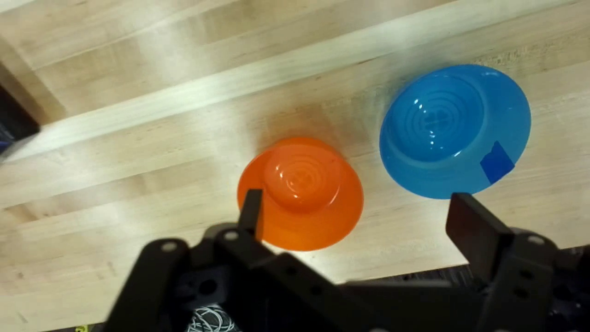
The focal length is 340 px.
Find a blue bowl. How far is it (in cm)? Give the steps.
Position in the image: (454, 131)
Edges: (379, 147), (530, 115)
Span in the image = √((530 - 379)² + (147 - 115)²) = 154 px
Physical span ≈ 13.4 cm
Depth = focal length · physical span / span in the image = 340 · 13.4 / 154 = 29.6 cm
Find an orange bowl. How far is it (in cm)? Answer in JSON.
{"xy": [302, 203], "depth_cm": 37.2}
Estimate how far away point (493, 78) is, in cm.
29.0
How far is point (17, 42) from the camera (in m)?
0.323
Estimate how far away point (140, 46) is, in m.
0.316
